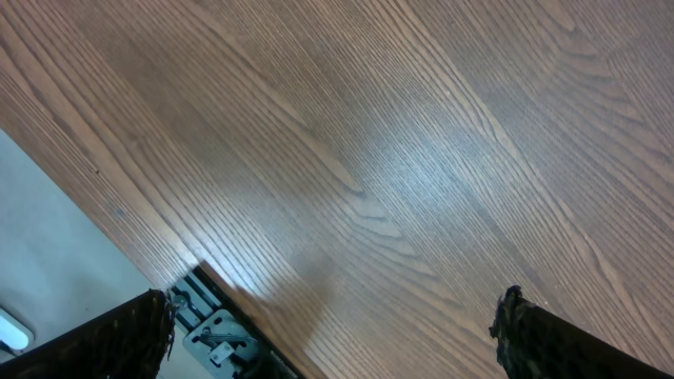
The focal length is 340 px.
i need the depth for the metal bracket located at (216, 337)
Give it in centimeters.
38.8 cm
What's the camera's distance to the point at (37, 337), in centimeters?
42.3 cm
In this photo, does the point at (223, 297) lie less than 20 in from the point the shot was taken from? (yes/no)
Yes
